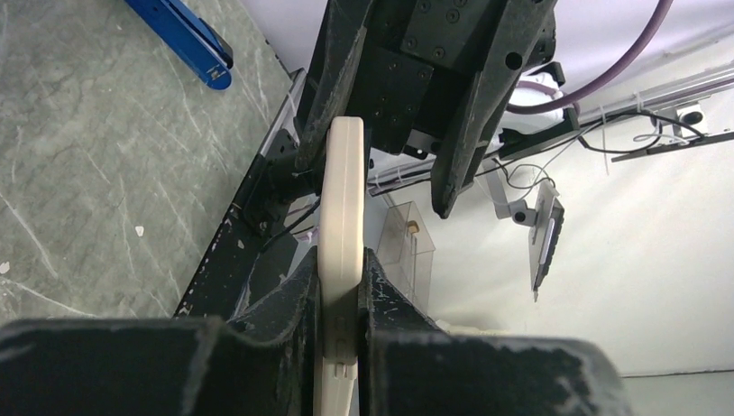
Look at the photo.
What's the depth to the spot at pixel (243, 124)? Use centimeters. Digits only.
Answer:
54.4
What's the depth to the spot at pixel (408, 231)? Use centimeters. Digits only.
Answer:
99.3
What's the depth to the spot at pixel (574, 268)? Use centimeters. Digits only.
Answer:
124.2
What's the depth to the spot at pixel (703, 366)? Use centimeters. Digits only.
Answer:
162.0
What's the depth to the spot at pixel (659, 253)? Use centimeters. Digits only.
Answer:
117.5
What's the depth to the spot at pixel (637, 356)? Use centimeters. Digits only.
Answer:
159.9
